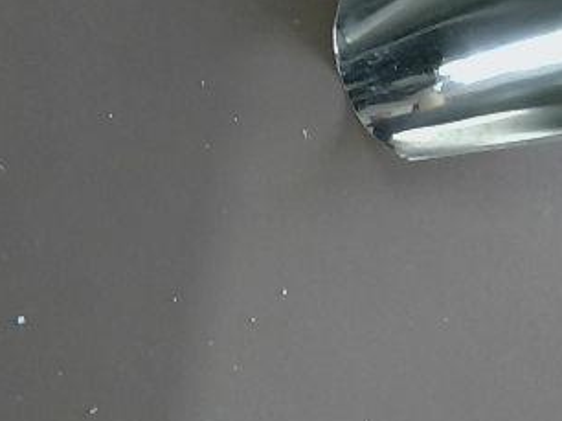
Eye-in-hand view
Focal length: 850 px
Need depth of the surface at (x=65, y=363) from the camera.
35.1 cm

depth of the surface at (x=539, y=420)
34.3 cm

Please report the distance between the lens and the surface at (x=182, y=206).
34.2 cm

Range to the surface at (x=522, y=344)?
34.0 cm

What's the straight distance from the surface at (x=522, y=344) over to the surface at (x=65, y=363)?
18.1 cm

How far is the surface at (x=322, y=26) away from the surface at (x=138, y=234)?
10.9 cm

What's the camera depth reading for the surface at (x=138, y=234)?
34.4 cm

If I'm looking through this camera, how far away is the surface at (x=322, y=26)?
33.1 cm

